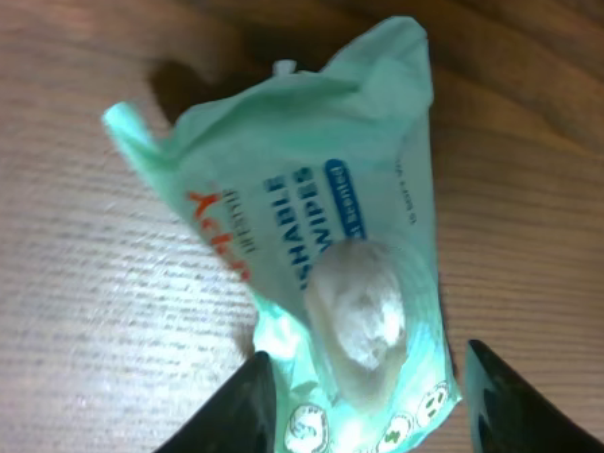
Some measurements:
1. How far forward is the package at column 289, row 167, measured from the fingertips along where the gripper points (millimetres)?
13 millimetres.
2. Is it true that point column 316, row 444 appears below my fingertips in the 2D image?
Yes.
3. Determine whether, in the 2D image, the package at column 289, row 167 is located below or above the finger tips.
The package at column 289, row 167 appears above the finger tips in the 2D image.
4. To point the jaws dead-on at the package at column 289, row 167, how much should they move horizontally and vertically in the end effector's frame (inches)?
Go 0.5 inches to the left and 1.8 inches up.
